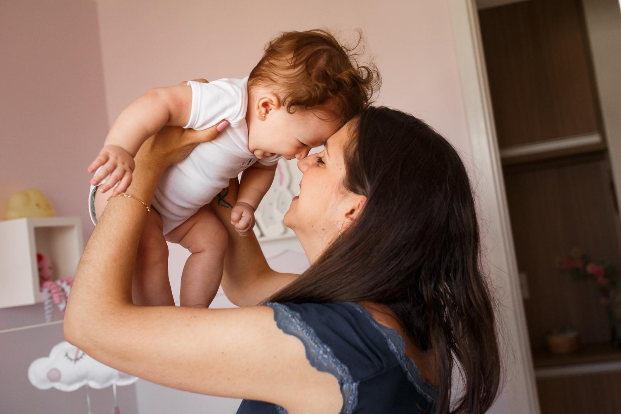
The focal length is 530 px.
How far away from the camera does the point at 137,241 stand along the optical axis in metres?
0.90

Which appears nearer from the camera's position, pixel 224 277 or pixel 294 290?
pixel 294 290

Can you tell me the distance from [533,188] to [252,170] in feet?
7.44

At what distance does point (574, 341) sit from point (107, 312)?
2.70 metres

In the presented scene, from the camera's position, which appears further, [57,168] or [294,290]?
[57,168]

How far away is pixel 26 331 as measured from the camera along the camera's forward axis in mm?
2205

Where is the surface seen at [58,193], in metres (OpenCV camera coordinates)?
(-1.16, -0.06, 2.46)

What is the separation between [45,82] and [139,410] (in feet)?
5.50

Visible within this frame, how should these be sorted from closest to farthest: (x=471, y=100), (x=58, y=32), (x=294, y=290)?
(x=294, y=290)
(x=471, y=100)
(x=58, y=32)

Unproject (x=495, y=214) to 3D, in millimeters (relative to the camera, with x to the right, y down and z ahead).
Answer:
(749, 31, 2156)

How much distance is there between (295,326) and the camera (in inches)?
29.0

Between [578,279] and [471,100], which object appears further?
[578,279]

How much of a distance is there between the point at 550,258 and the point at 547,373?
2.16 ft

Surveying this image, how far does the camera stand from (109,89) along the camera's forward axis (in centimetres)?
282

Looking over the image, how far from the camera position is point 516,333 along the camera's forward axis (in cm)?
210

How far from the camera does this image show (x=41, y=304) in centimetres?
227

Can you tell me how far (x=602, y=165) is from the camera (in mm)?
2941

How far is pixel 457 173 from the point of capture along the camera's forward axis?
923mm

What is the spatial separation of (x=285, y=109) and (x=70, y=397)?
1.88 meters

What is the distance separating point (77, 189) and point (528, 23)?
99.3 inches

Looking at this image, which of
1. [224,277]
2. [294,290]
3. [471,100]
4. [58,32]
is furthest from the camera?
[58,32]

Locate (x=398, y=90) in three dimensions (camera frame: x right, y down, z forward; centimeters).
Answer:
(39, -51, 234)

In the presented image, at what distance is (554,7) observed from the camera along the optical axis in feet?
9.50
